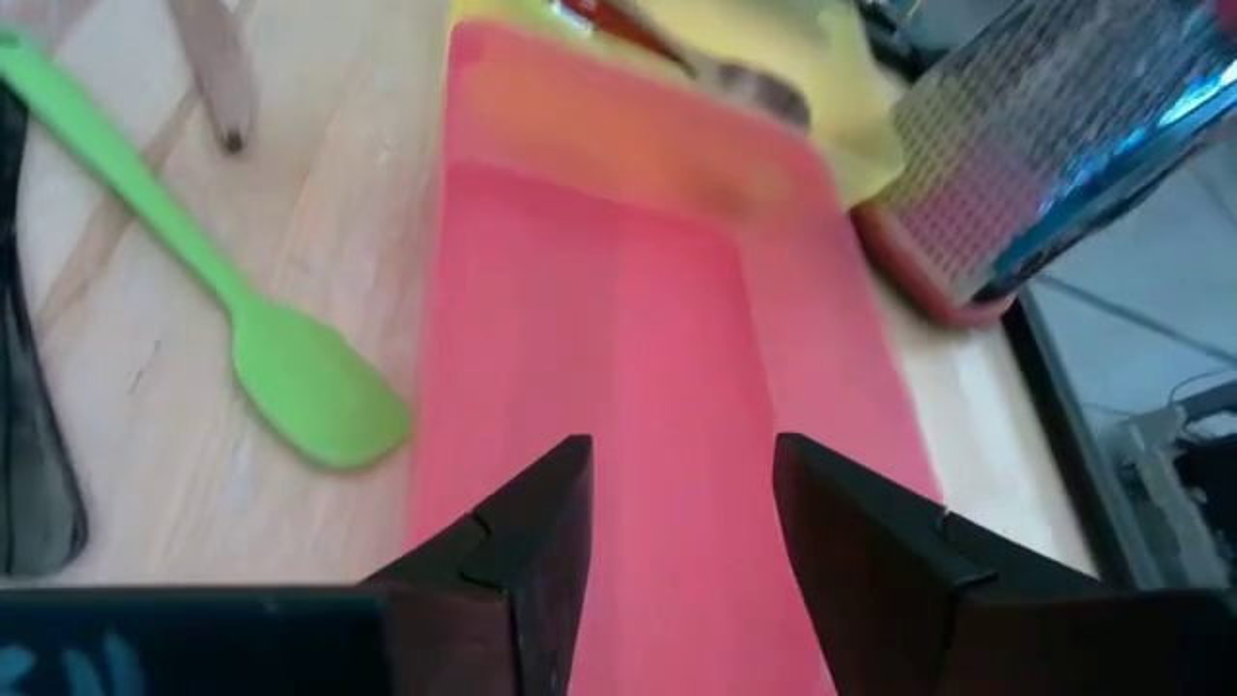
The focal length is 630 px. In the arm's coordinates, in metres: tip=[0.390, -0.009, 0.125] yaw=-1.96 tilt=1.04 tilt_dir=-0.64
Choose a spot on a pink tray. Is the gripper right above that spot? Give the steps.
Pink tray: at (650, 319)
Spot straight below the gripper: (495, 618)
Gap right in the image ≈ 0.058 m
Gap up in the image ≈ 0.141 m
Image right, in the arm's axes = (cos(yaw), sin(yaw)) = (cos(-1.96), sin(-1.96)) = (-0.379, -0.925)
Image up, in the arm's axes = (-sin(yaw), cos(yaw)) = (0.925, -0.379)
Move = gap right * image right + gap up * image up = 0.058 * (-0.379, -0.925) + 0.141 * (0.925, -0.379) = (0.108, -0.107) m
Target = tip + move = (0.390, -0.009) + (0.108, -0.107) = (0.498, -0.116) m
Distance to move = sqrt(0.108^2 + (-0.107)^2) = 0.152 m
Lined up (within 0.02 m)? 0.152 >= 0.02, so no
